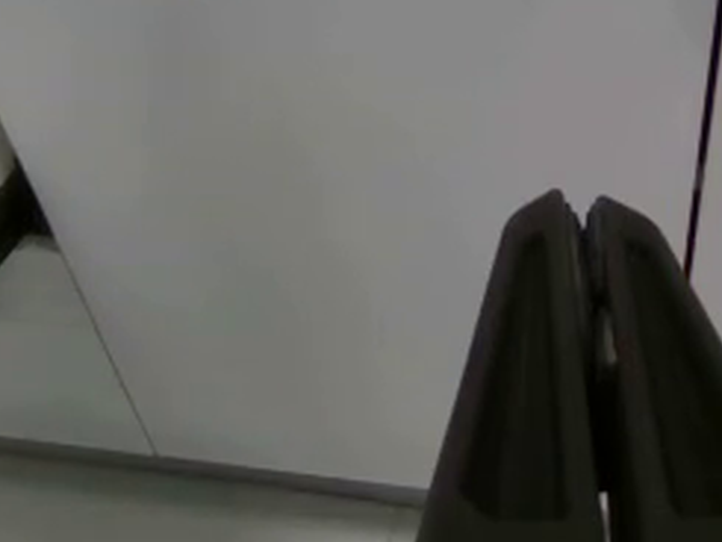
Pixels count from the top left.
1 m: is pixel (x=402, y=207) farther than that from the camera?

No

